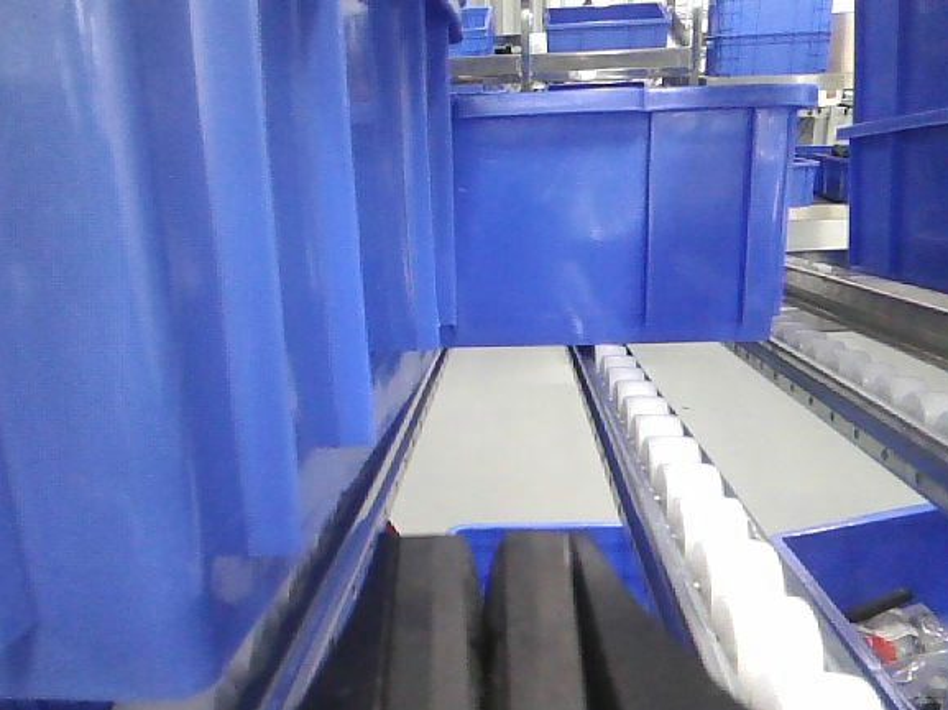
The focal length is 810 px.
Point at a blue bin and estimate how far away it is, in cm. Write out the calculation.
Pixel: (579, 250)
Opposite edges: (458, 219), (784, 211)
Size in the image = √((784 - 458)² + (219 - 211)²) = 326 px
Real size ≈ 22.4 cm
Depth = focal length · real size / size in the image = 810 · 22.4 / 326 = 55.7 cm
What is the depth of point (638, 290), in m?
0.573
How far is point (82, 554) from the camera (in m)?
0.167
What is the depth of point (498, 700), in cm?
7.8
